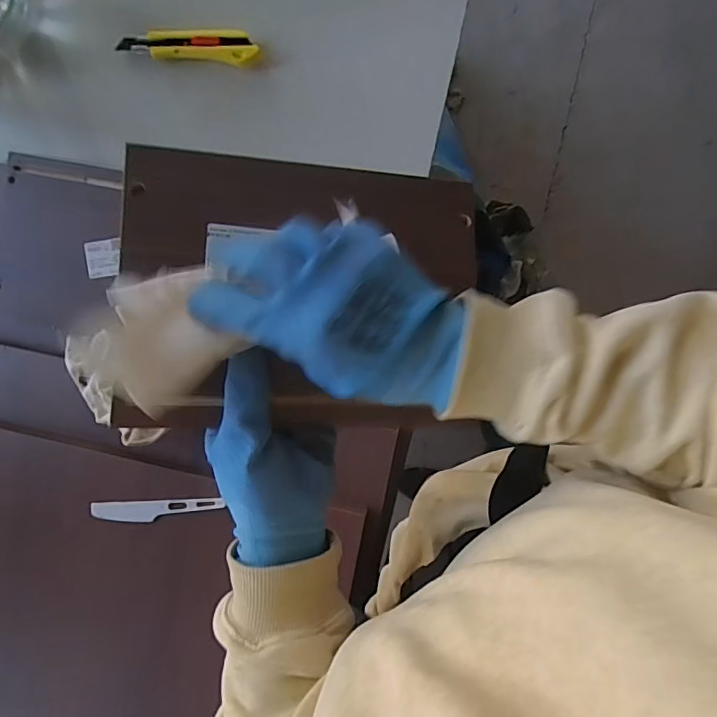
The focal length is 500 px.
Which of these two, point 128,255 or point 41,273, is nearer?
point 128,255

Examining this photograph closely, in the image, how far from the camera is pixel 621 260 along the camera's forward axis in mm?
1441

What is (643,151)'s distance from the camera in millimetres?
1363

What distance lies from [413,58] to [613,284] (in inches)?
45.73

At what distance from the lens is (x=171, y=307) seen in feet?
1.00

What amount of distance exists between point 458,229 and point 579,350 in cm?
15.5

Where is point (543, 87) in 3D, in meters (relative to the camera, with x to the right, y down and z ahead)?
(0.490, -0.719, 1.336)

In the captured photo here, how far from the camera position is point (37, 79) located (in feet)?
2.04

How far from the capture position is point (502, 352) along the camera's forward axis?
0.889ft

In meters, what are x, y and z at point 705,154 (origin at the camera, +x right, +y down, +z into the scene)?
(0.922, -0.542, 1.339)

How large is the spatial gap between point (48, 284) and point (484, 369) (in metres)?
0.55

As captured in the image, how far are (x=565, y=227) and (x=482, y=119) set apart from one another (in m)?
0.38

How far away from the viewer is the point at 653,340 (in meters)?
0.26

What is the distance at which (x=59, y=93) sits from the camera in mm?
615

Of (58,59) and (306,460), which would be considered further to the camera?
(58,59)

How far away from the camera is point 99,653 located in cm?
65.3

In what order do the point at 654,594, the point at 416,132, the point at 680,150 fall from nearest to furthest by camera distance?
the point at 654,594 → the point at 416,132 → the point at 680,150

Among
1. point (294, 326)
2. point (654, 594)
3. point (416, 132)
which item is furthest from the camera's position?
point (416, 132)

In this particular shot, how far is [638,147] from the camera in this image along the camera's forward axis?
1360 millimetres

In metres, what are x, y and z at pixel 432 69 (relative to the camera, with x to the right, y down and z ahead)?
(0.080, -0.312, 0.544)

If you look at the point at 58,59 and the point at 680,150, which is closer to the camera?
the point at 58,59

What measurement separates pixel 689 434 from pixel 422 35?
0.48 metres

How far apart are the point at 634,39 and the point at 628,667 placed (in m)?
1.61
